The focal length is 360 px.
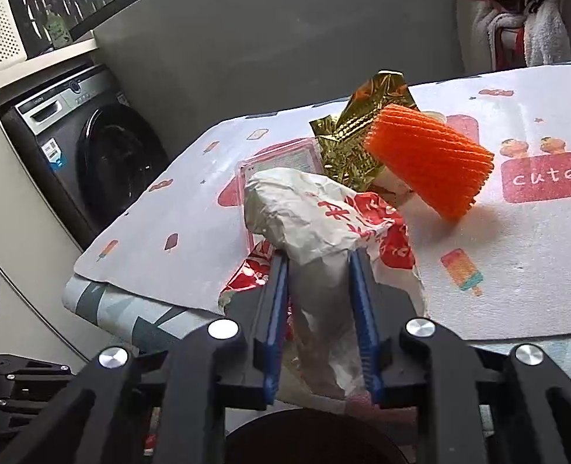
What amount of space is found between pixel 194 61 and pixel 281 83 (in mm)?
347

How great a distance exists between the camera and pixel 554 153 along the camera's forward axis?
0.973ft

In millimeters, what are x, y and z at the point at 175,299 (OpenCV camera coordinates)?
(-125, 79, 392)

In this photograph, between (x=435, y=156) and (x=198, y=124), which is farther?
(x=198, y=124)

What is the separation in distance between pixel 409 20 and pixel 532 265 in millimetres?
1220

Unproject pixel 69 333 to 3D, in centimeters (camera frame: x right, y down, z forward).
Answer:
(-54.6, 27.7, 77.0)

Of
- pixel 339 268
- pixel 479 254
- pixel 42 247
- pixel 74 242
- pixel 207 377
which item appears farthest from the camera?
pixel 74 242

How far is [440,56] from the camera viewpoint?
117.7cm

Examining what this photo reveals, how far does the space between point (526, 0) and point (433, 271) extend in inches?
38.72

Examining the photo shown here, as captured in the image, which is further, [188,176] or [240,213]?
[188,176]

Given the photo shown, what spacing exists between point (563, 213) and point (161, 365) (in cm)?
31.4

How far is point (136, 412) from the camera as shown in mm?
66

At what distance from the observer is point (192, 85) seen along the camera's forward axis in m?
1.257

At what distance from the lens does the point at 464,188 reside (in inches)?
10.90

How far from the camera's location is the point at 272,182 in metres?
0.137

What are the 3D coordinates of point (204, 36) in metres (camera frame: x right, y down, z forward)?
(-0.313, -0.696, 1.146)

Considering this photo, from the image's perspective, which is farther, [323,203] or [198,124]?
[198,124]

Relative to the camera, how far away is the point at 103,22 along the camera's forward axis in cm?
109.8

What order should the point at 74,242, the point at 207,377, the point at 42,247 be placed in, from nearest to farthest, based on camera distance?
1. the point at 207,377
2. the point at 42,247
3. the point at 74,242

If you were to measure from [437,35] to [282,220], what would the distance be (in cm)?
136.8

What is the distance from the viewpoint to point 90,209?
36.36 inches

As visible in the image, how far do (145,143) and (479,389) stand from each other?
1346 millimetres

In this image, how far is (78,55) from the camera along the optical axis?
1024mm
